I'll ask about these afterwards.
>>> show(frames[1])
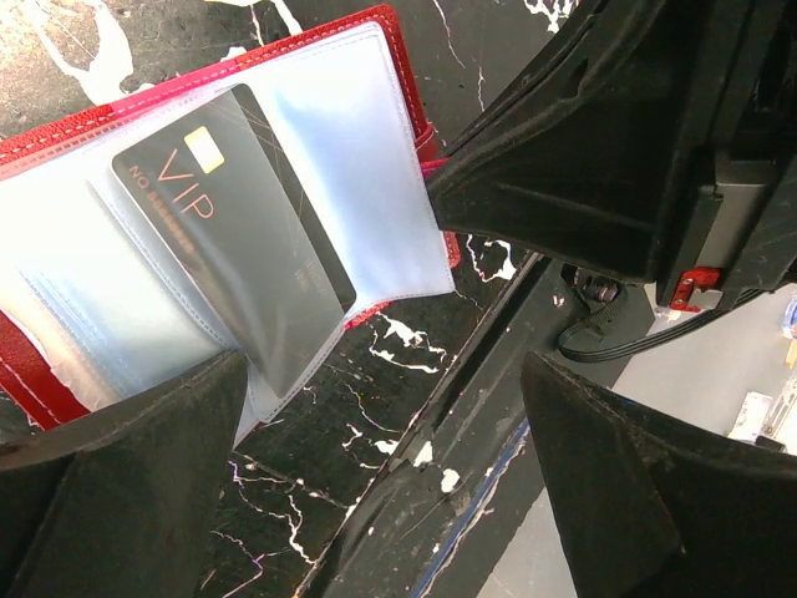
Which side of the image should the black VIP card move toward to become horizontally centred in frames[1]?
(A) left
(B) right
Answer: B
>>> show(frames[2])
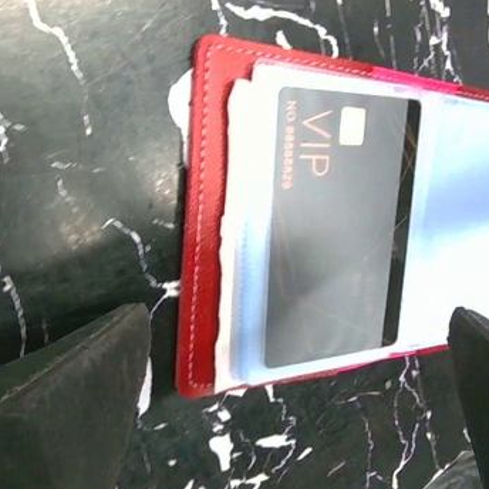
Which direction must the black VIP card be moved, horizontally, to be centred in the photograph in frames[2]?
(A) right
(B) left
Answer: B
